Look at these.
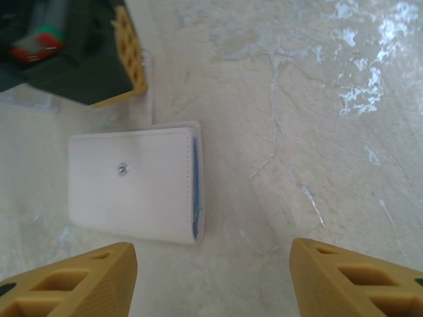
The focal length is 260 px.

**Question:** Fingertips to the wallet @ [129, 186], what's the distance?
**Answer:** 3.9 in

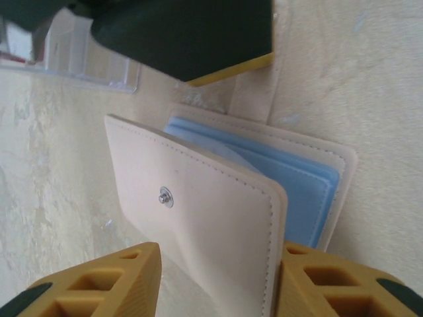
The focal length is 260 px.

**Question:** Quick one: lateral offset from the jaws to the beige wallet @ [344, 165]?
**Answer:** 2.1 in right

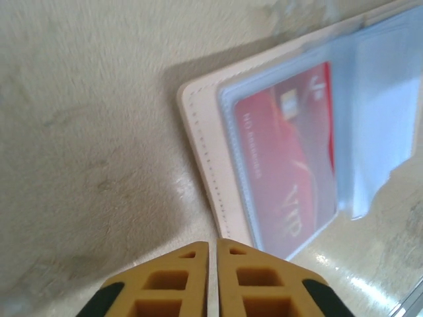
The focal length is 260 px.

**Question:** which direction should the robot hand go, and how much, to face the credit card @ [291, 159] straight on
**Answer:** 1.4 in right, 0.8 in up

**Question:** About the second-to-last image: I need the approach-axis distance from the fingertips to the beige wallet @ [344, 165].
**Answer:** 0.8 in

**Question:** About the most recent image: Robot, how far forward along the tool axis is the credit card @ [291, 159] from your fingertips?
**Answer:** 1.3 in

